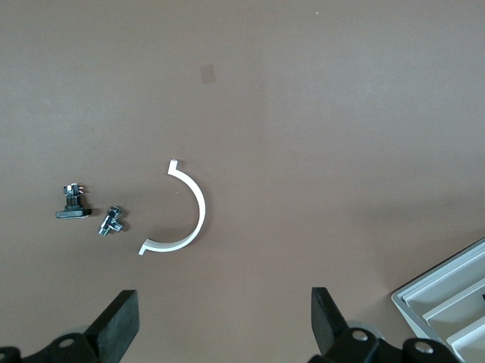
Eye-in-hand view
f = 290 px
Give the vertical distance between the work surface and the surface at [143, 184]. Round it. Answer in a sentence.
Its height is 0 cm.
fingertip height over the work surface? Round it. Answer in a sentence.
I'd estimate 40 cm.
